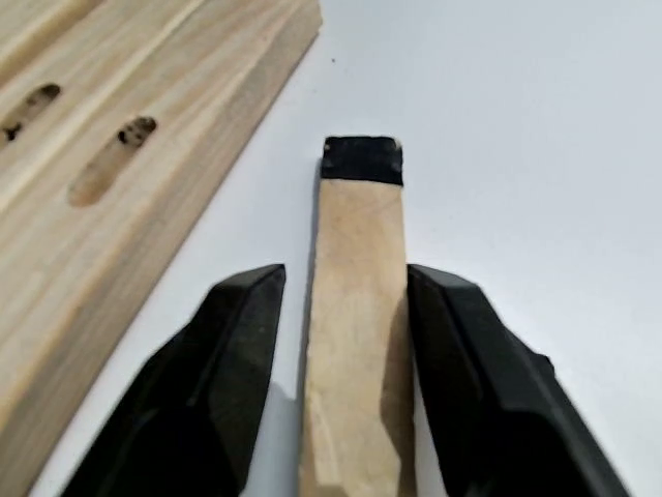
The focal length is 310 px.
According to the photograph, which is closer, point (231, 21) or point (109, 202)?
point (109, 202)

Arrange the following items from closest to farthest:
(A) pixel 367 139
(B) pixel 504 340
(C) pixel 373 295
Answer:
(B) pixel 504 340 → (C) pixel 373 295 → (A) pixel 367 139

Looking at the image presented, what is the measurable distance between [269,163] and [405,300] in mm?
75

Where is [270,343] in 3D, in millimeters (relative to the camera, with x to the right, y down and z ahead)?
(-18, 22, 87)

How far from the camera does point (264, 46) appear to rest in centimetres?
11.7

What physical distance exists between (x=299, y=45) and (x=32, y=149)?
107mm

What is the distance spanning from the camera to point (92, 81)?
11.0 cm

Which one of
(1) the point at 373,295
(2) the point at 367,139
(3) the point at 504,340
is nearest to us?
(3) the point at 504,340

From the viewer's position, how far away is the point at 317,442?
7.1 centimetres

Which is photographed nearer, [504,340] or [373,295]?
[504,340]

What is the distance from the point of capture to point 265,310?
8.5 cm

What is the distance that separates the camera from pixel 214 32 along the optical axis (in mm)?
121

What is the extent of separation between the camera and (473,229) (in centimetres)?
10.5

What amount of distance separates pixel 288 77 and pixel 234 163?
0.050m

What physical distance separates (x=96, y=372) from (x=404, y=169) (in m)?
0.118

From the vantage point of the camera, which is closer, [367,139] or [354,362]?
[354,362]

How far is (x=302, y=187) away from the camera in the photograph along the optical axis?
0.117 meters

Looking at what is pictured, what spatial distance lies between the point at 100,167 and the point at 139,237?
2.8 cm

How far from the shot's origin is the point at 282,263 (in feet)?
0.322

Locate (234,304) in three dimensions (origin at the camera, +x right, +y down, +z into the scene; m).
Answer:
(-0.023, 0.010, 0.072)

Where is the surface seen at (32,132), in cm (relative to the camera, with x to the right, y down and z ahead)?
(-9.8, -4.2, 10.0)

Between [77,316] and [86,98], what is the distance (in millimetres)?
78

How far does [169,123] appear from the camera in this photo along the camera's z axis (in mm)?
101
